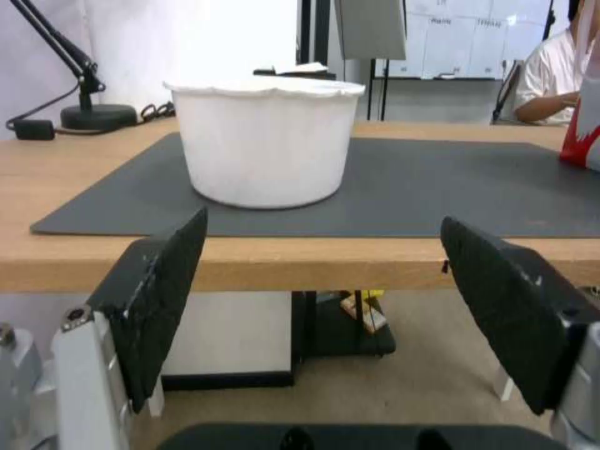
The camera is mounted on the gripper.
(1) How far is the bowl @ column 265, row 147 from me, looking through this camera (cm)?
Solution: About 31.1 centimetres.
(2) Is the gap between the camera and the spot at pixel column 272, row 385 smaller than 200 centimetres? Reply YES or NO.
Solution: YES.
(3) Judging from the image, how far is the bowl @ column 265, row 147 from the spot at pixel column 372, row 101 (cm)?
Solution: Estimated: 282.7 centimetres.
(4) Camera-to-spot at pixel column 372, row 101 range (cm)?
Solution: Estimated at 291.1 centimetres.
